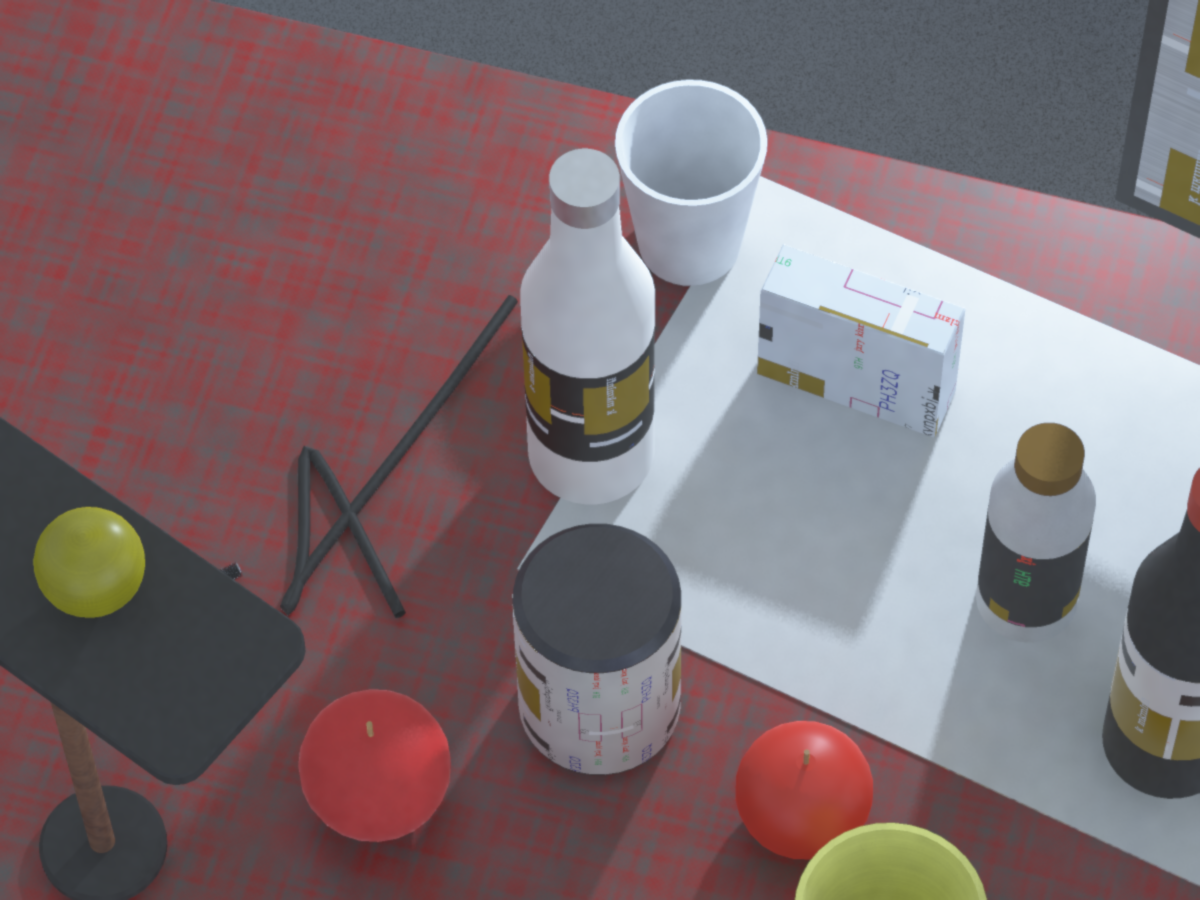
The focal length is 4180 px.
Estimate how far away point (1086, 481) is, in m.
1.85
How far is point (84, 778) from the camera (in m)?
1.81
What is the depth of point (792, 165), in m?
2.07
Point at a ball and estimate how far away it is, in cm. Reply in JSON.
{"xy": [89, 562], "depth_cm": 159.7}
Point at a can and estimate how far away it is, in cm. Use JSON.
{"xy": [598, 648], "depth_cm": 181.0}
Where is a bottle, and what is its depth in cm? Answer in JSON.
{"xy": [1036, 536], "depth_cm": 184.8}
